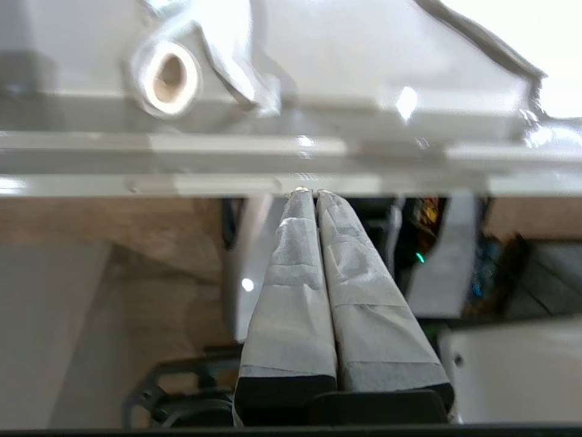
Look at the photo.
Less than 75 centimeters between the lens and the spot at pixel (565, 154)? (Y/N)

Y

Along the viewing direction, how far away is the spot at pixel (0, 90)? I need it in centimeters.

44 centimeters

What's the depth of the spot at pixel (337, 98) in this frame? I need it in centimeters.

53 centimeters

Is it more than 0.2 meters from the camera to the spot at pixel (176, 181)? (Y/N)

Y

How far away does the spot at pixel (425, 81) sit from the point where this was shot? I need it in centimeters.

55 centimeters

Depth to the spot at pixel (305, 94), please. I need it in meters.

0.52 meters

